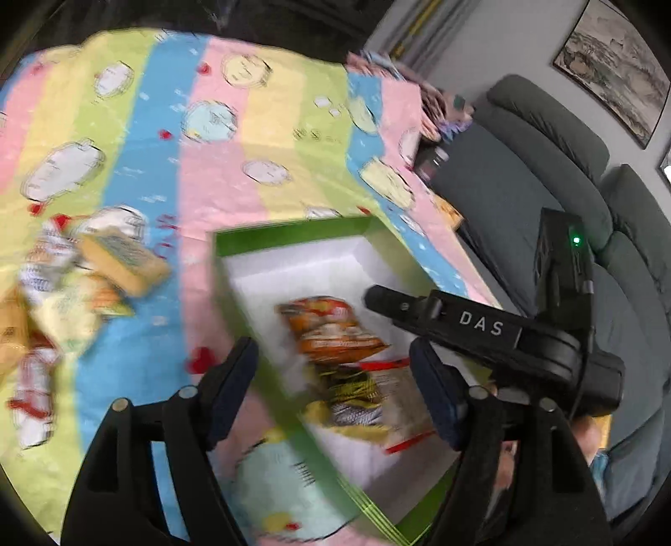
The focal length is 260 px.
- Which is the closer of the two, the orange snack packet at (336, 328) or the spot at pixel (435, 258)?
- The orange snack packet at (336, 328).
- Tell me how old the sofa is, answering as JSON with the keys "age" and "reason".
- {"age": null, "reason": "I can't tell the sofa's age from the photo."}
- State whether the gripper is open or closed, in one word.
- Open
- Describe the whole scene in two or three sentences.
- A green-edged box with a white interior sits on a pastel striped cloth printed with cartoon figures, and it holds a few small packets. More packets lie in a pile on the cloth to the left, and black gripper fingers reach in from the bottom of the view. A dark grey sofa and a framed picture on the wall are in the background, and a black device marked DAS is on the right.
- From where this photo was taken, how far away is the yellow-black packet at (357, 399)?
- 174 mm.
